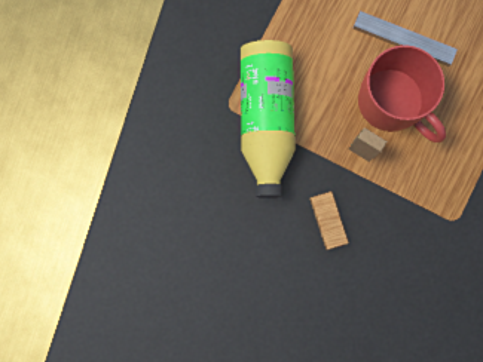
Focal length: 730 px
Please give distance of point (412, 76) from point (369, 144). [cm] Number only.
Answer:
12.9
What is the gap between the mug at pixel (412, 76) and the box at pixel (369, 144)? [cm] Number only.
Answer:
2.2
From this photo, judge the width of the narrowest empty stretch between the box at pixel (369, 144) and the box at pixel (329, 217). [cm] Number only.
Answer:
5.6
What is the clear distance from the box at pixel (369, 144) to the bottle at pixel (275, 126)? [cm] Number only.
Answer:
6.6
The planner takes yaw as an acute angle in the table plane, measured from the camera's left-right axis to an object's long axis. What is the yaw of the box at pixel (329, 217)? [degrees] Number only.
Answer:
73
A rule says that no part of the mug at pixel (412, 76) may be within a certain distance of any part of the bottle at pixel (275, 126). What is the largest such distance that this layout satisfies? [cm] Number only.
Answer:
7.7
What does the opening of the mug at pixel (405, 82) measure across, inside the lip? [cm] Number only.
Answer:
8.0
